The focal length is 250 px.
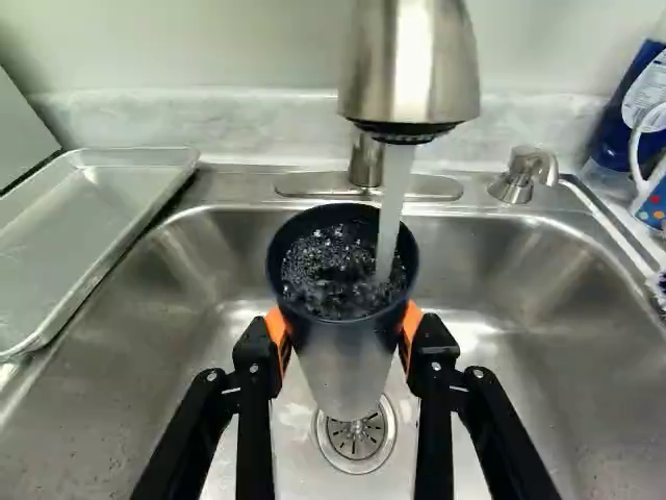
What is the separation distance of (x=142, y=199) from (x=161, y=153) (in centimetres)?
9.2

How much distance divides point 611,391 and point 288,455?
14.94 inches

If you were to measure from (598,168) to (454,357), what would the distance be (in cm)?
41.5

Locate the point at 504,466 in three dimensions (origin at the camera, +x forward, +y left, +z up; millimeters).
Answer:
(87, -58, -74)

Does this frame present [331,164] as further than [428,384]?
Yes

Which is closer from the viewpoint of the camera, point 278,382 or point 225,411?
point 225,411

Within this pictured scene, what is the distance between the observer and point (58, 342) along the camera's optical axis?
20.7cm

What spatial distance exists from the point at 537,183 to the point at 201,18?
1.644 feet

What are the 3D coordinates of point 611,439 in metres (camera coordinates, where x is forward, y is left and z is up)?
(0.241, -0.275, -0.183)

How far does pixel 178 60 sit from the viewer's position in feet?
1.115

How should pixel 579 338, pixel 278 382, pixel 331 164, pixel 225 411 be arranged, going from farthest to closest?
1. pixel 331 164
2. pixel 579 338
3. pixel 278 382
4. pixel 225 411

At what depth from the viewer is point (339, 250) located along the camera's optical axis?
14.4 centimetres

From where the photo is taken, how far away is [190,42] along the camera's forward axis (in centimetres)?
32.3

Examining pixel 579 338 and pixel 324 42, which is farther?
pixel 324 42

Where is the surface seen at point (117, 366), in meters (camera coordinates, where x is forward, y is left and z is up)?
(0.259, 0.238, -0.112)

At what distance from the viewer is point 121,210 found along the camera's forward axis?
32.5 cm

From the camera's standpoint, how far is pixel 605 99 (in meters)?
0.326

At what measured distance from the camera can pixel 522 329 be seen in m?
0.373

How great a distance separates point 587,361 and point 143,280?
51.8cm

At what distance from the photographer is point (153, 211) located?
11.48 inches

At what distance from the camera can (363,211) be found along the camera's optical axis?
0.448 ft

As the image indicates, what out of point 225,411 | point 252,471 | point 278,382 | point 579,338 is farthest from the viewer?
point 579,338

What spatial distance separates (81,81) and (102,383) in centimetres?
44.2
